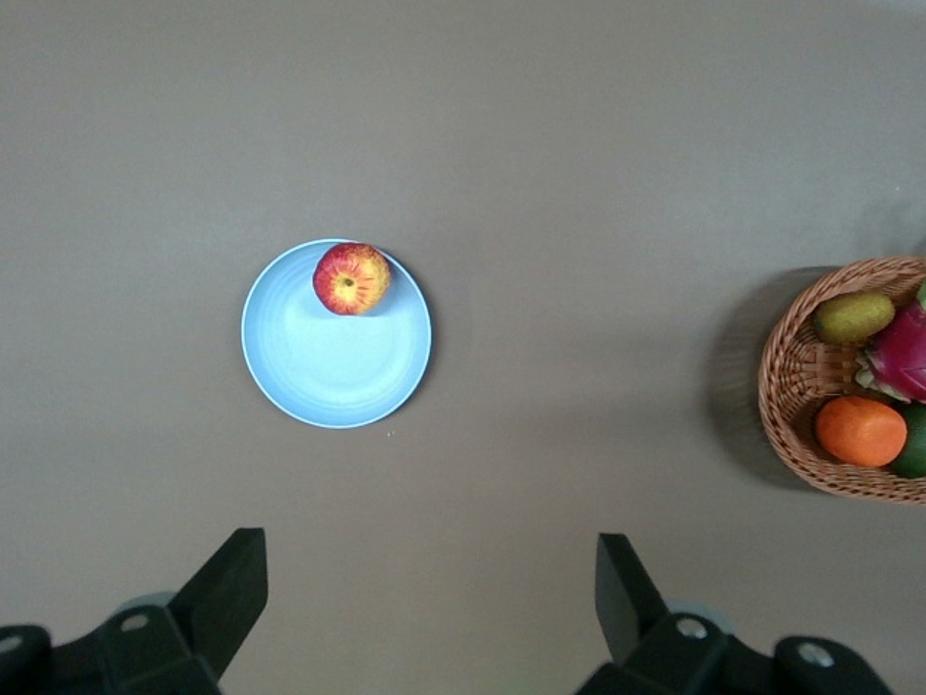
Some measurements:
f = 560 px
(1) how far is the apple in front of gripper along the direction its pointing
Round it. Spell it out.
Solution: Thirty-eight centimetres.
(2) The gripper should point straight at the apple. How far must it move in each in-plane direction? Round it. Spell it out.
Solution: Ten centimetres to the left; ten centimetres up.
